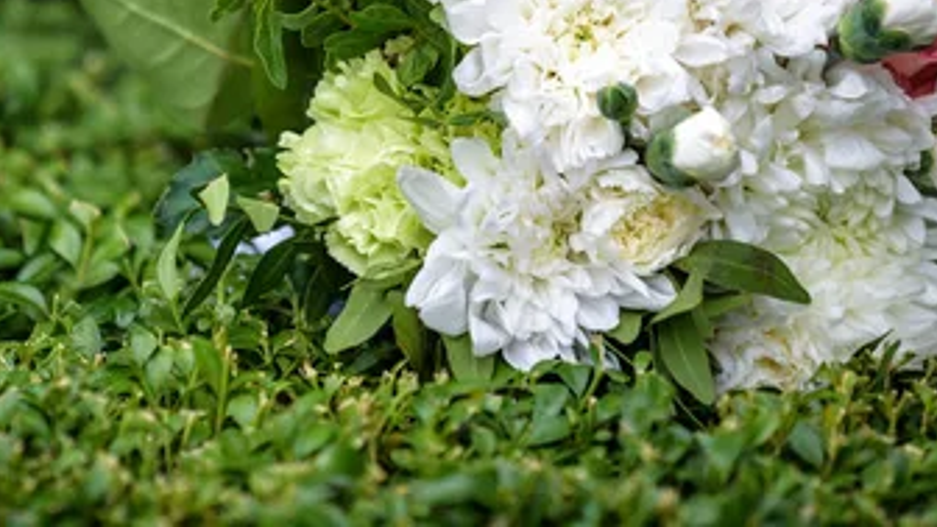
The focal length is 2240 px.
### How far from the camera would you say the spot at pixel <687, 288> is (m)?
roughly 0.602 m

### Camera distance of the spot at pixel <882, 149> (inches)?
roughly 24.1 in

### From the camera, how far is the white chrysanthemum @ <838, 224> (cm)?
roughly 62.2 cm

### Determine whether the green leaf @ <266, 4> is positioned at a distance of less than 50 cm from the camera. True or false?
false

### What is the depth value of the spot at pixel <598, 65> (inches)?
roughly 23.2 in

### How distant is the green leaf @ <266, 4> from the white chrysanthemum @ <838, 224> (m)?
roughly 0.171 m

